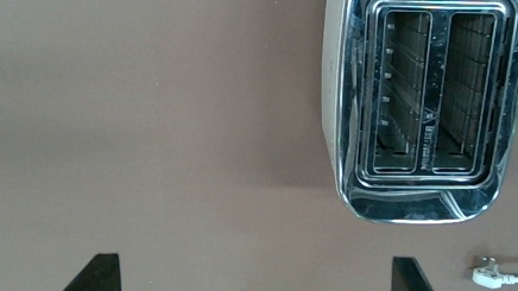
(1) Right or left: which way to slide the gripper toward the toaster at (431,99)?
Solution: right
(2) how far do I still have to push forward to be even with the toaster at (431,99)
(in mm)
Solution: approx. 220 mm
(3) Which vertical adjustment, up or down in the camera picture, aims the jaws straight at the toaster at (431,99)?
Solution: up
